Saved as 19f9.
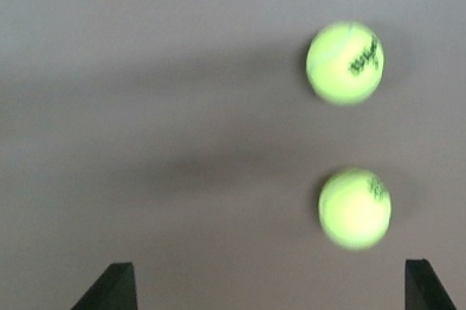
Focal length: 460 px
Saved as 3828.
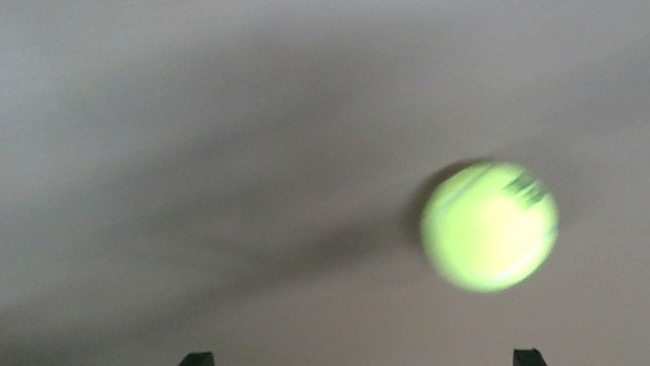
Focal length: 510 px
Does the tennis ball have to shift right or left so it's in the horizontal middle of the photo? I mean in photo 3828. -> Left.
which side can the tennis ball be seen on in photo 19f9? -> Right.
